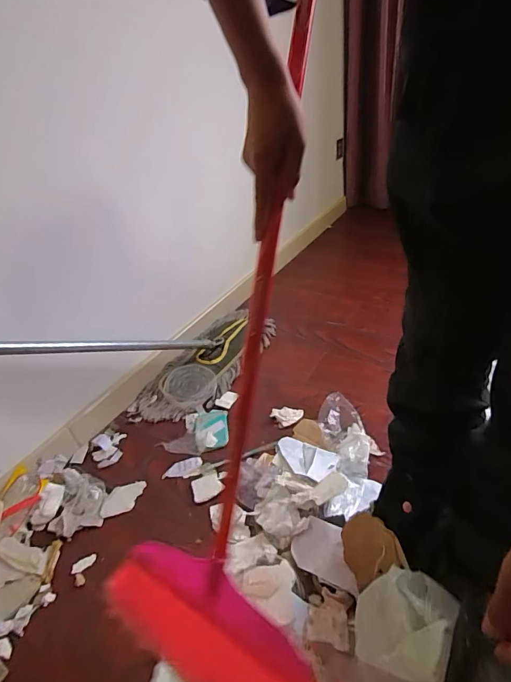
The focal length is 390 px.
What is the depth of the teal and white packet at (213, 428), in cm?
93.0
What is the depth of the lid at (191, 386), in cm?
104.2
